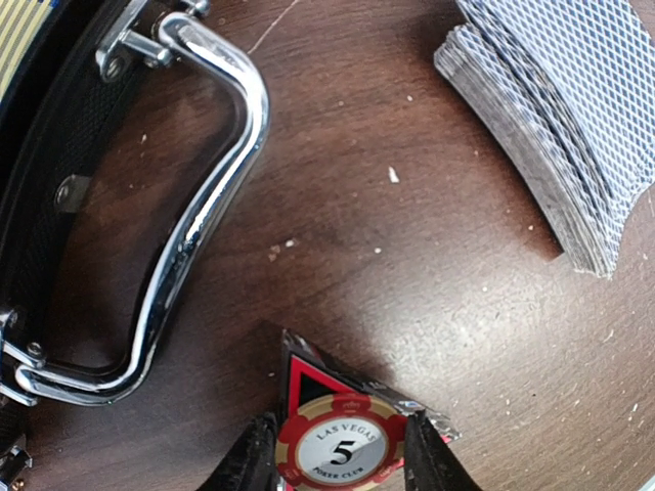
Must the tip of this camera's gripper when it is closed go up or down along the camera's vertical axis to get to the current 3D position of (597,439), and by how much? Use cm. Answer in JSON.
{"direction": "down", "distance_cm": 4.5}

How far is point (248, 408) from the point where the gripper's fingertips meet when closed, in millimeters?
29

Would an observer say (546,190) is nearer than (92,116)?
No

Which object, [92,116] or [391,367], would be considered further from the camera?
[391,367]

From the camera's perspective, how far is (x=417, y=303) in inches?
3.94

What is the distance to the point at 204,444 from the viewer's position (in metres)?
0.097

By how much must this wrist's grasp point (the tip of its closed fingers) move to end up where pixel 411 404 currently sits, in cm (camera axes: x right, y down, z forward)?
(2.2, -0.6, 0.6)

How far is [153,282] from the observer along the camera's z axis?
0.257ft

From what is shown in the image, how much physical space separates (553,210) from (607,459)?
0.561ft

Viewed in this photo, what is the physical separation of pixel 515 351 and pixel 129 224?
5.18 inches

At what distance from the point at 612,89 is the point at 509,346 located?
0.092m

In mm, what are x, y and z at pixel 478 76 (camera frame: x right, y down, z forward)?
(35, -45, 73)

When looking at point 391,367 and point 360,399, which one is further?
point 391,367

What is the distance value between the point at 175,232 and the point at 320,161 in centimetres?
4.2

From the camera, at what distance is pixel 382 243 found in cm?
9.6

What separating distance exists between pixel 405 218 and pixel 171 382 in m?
0.086

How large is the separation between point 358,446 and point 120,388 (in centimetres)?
6.8

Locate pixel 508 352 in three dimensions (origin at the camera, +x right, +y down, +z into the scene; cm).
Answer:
(6.0, 3.4, 10.8)

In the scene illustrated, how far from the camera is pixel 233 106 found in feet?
0.277

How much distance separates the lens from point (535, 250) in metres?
0.104

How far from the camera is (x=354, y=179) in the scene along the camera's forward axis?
3.64 inches

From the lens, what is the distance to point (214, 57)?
0.063 meters

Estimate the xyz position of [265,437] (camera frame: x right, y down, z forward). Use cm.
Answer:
(-1.7, 4.4, 7.4)

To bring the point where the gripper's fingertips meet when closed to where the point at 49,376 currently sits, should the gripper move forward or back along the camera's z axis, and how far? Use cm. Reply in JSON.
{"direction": "back", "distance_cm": 2.8}

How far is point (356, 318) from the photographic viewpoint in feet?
0.321
